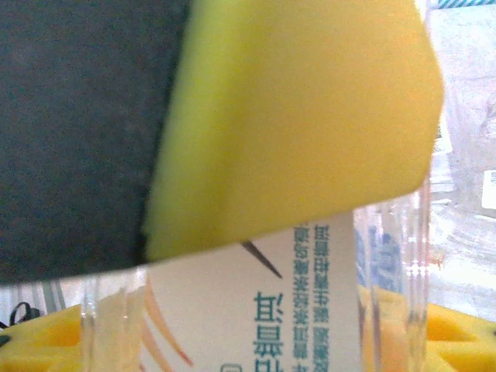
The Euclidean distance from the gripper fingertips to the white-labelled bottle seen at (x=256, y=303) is 0.035 metres.
